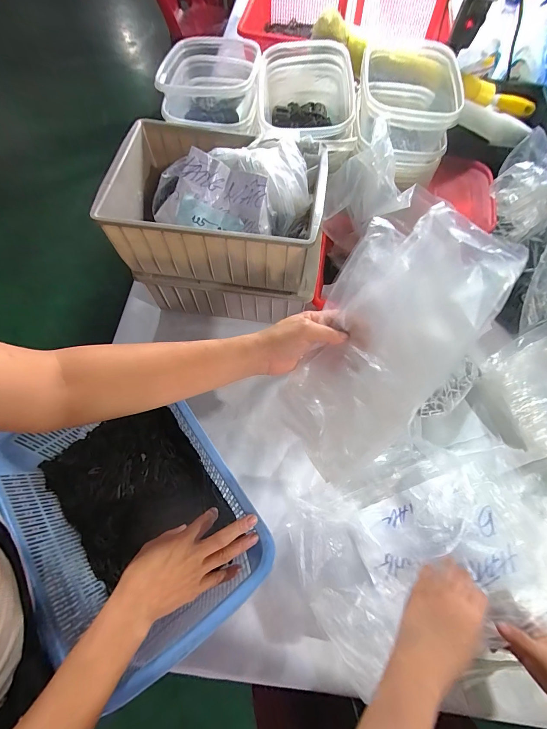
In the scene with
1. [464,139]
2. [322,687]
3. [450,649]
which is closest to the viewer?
[450,649]

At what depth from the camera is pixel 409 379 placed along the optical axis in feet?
1.027

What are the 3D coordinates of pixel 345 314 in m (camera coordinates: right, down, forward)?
(0.084, -0.057, 0.373)

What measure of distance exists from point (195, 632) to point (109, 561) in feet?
0.578

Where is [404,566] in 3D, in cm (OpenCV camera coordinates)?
(18.8, 29.0, 44.6)

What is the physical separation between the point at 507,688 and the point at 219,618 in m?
0.399

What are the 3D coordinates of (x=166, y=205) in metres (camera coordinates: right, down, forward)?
(-0.161, -0.240, 0.495)

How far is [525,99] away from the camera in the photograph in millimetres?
775

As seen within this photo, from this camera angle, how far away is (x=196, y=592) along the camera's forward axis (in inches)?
14.16

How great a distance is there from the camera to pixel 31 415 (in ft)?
0.917

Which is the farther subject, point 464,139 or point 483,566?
point 464,139

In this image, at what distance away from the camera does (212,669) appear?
41.1cm

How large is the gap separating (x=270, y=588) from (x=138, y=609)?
0.206 meters

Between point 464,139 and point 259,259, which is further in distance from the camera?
point 464,139

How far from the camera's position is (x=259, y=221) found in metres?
0.471

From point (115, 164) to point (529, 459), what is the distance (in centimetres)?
79.0

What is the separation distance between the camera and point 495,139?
69.1cm

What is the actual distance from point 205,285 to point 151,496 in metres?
0.336

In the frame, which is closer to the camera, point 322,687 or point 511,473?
point 322,687

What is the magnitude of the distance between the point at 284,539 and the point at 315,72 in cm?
83.4

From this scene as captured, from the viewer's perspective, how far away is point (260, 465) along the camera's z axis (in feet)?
1.707

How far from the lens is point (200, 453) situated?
478 millimetres

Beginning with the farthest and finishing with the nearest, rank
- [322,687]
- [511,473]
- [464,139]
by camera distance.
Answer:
[464,139], [511,473], [322,687]
